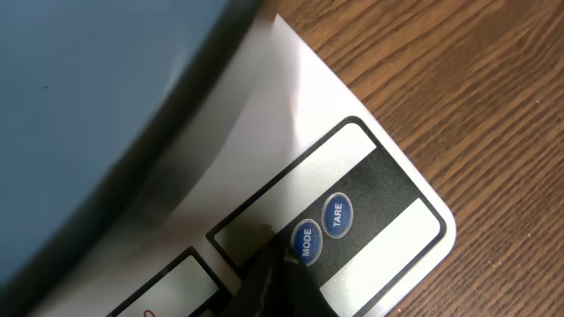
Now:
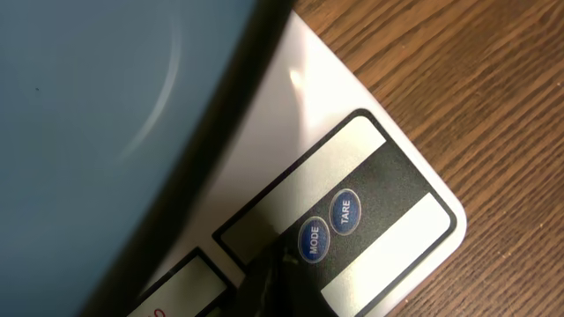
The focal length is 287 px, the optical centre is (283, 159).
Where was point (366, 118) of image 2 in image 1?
[357, 125]
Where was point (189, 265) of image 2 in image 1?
[182, 265]
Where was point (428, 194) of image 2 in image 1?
[418, 199]
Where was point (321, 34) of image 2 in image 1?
[316, 50]
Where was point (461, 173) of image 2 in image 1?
[449, 183]
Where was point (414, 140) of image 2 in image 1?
[404, 150]
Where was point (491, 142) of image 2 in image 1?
[477, 153]
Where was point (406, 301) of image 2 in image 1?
[399, 310]
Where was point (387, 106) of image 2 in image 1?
[378, 117]
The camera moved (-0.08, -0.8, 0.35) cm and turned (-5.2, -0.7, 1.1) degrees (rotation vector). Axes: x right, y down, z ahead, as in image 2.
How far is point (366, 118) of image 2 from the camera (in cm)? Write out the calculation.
In image 1: (357, 125)
Lens distortion: small
Without the rotation = (357, 125) rotated by (5.2, 0.7, -1.1) degrees = (361, 97)
Shift in y = 97 - 118 = -21 px
Pixels from centre = 97 - 159 = -62 px
Depth = (focal length · move down - pixels from centre · move ahead) / shift = (287 · (-0.8) - (-62) · 0.35) / (-21) = (-229.6 - (-21.7)) / (-21) = -207.9 / (-21) = 9.9 cm
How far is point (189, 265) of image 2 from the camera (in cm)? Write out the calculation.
In image 1: (182, 265)
Lens distortion: small
Without the rotation = (182, 265) rotated by (5.2, 0.7, -1.1) degrees = (190, 238)
Shift in y = 238 - 265 = -27 px
Pixels from centre = 238 - 159 = 79 px
Depth = (focal length · move down - pixels from centre · move ahead) / shift = (287 · (-0.8) - 79 · 0.35) / (-27) = (-229.6 - 27.65) / (-27) = -257.25 / (-27) = 9.5 cm
